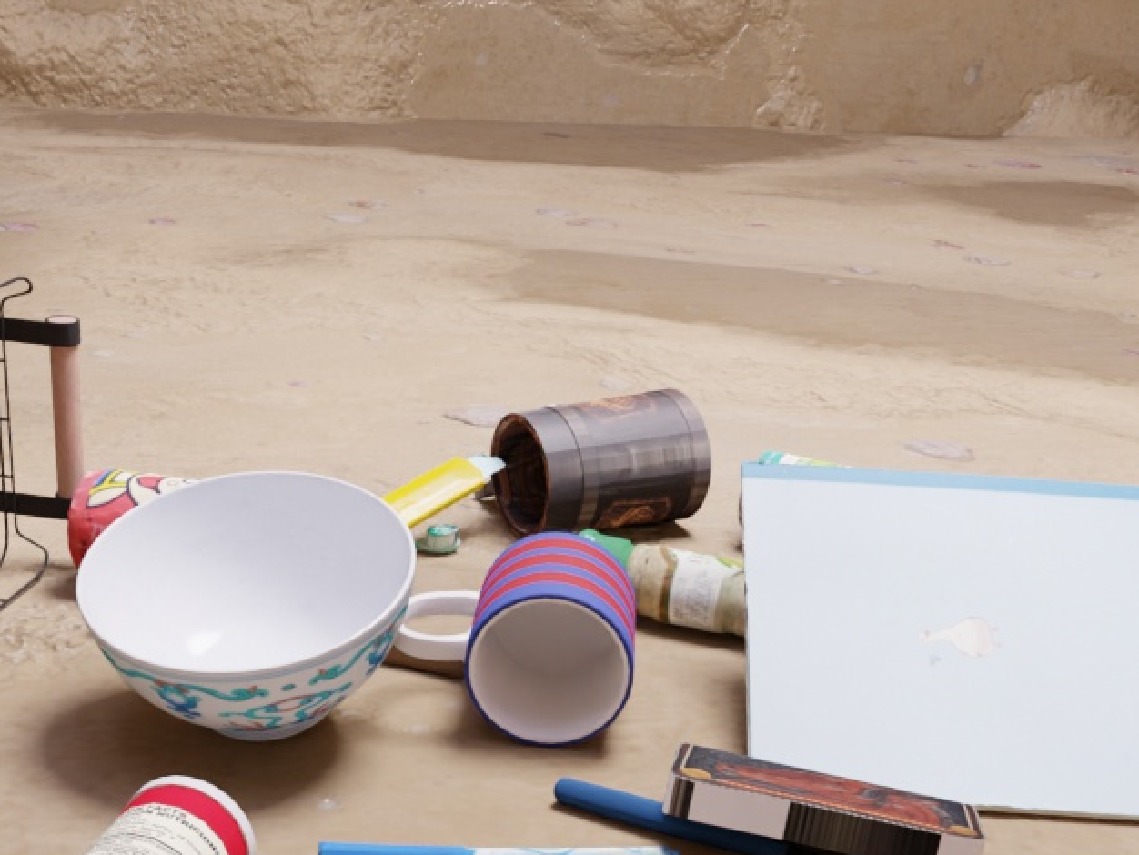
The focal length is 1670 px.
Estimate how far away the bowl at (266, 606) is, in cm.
73.6
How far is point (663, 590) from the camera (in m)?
0.85
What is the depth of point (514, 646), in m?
0.73
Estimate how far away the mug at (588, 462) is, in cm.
100.4
